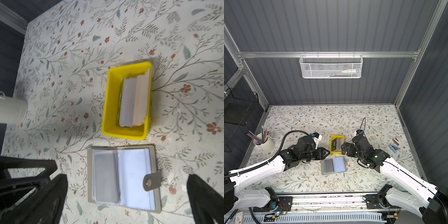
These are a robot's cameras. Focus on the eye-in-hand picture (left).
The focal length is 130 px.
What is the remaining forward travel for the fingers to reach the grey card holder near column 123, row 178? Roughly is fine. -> About 4 in along the axis.
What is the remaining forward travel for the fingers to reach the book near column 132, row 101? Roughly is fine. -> About 6 in along the axis.
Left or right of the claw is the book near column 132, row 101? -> Right, no doubt.
